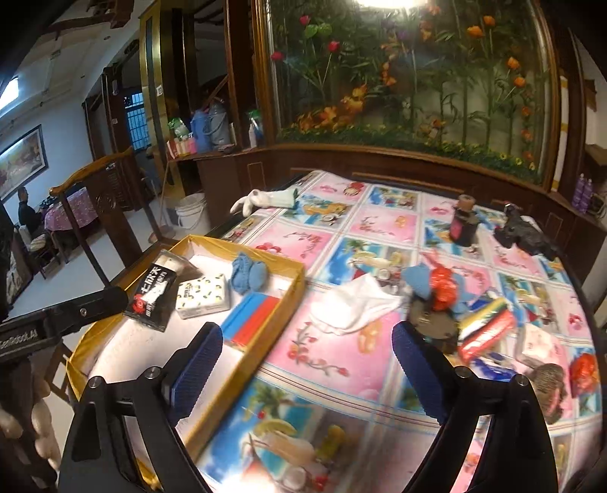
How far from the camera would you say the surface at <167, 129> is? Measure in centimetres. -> about 155.3 centimetres
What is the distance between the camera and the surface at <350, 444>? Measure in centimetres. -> about 16.3 centimetres
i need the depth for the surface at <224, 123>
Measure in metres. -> about 1.398 metres
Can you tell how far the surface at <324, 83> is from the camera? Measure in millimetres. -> about 1097 millimetres
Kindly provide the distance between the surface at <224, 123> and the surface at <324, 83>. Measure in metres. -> about 0.765 metres
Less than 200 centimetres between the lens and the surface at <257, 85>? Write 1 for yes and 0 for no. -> 1
